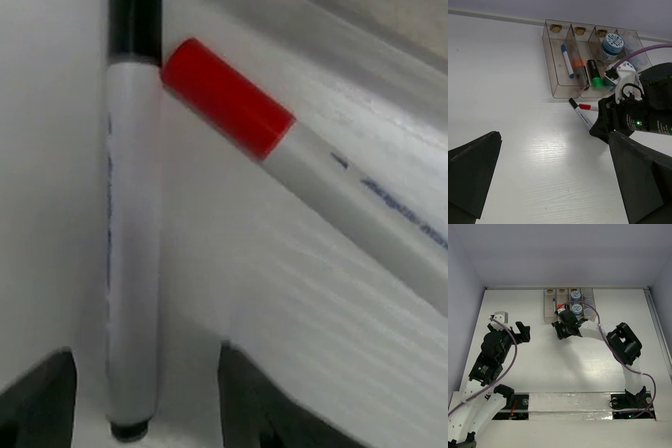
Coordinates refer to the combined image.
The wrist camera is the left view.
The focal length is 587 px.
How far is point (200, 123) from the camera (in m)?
0.139
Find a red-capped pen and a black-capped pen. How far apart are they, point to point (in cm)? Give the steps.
Red-capped pen: at (386, 229), depth ~ 13.5 cm
Black-capped pen: at (132, 222), depth ~ 14.2 cm
Gap in the image plane ~ 5.9 cm
Depth gap = 14.2 - 13.5 = 0.7 cm
Distance = sqrt(gap in the image plane**2 + depth gap**2) = sqrt(5.9**2 + 0.7**2) = 5.9 cm
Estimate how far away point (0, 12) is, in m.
0.139
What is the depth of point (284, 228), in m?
0.142
